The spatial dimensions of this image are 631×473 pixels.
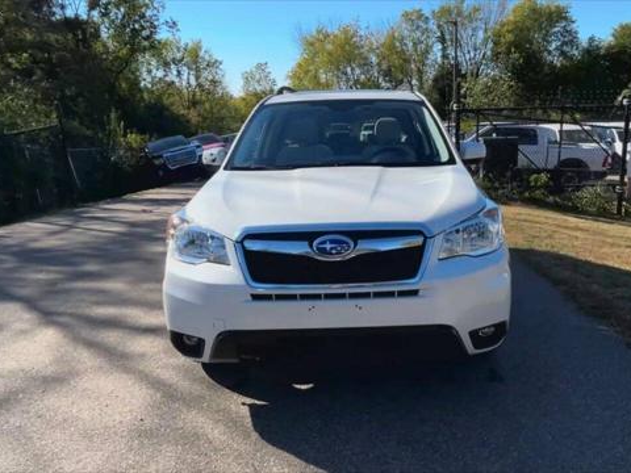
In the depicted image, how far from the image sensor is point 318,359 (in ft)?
11.4

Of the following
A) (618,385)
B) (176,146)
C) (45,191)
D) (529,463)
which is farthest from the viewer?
(176,146)

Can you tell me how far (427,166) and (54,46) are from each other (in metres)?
31.4

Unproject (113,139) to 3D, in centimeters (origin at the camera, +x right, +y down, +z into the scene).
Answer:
(-613, -294, 2106)

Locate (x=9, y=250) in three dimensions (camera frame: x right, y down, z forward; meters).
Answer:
(-3.86, 0.17, 8.79)

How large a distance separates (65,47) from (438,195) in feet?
108

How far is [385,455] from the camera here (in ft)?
10.6

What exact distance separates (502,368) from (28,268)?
546 cm

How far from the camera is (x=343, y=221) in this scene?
338cm

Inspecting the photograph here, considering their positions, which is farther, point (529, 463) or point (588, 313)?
point (588, 313)

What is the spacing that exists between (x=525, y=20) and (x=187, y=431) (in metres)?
61.3

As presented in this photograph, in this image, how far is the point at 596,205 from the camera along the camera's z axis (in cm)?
1436

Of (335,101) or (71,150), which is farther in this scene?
(71,150)

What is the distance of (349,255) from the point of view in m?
3.33

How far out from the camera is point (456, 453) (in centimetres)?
322

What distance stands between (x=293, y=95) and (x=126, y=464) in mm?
3378

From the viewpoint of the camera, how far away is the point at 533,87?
5841 cm

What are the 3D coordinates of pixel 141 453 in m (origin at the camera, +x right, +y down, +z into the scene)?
(-0.85, 1.06, 3.36)

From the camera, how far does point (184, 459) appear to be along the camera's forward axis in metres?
3.29

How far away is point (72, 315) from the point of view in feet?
18.6

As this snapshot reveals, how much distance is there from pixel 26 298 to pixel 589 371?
4.77 metres

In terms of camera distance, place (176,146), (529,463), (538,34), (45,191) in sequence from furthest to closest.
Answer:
1. (538,34)
2. (176,146)
3. (45,191)
4. (529,463)
